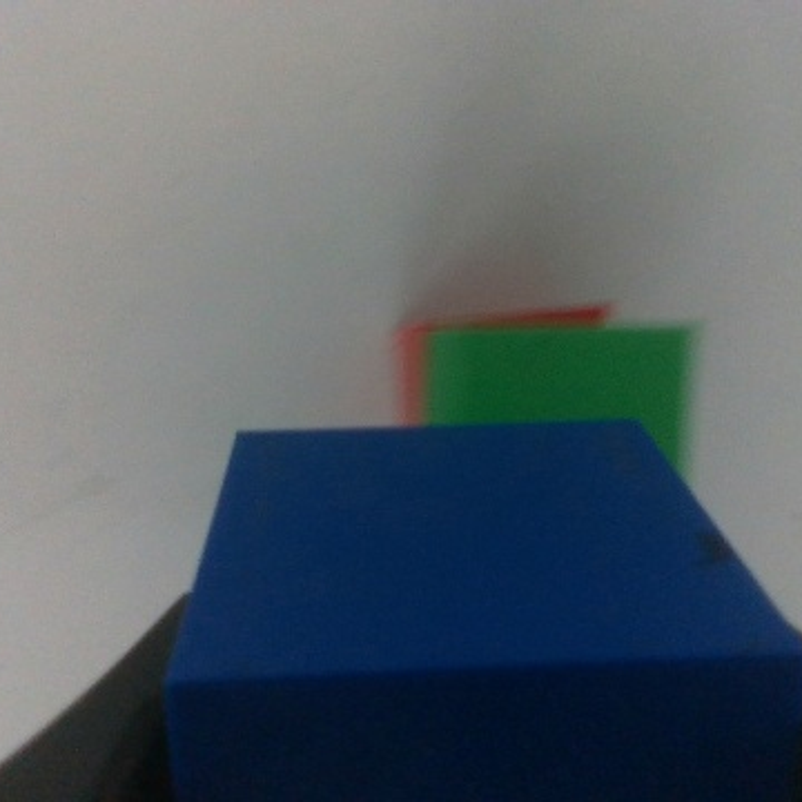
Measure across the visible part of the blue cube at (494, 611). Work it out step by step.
Physical size ≈ 6.1 cm
Endpoints: (188, 611), (776, 611)
Size in the image = 776 - 188 = 588 px
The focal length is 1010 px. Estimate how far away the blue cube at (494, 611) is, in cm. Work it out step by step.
Depth = focal length × physical size / size in the image = 1010 × 6.1 / 588 = 10.5 cm
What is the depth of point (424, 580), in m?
0.108
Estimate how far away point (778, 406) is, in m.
0.298
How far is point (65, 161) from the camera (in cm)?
27.2
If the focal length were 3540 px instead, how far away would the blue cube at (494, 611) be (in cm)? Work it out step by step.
Depth = focal length × physical size / size in the image = 3540 × 6.1 / 588 = 36.7 cm
